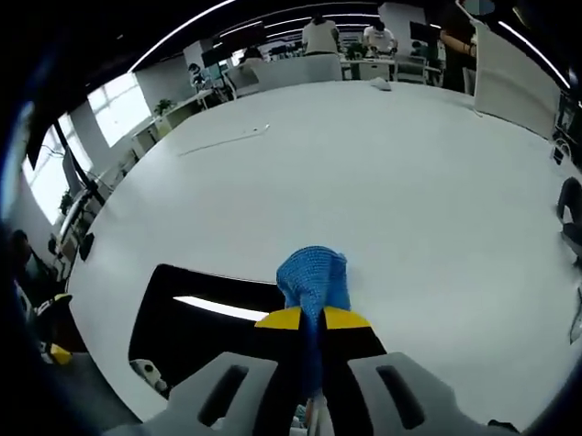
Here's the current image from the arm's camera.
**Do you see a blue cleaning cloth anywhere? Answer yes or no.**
Yes

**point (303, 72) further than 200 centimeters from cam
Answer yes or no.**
No

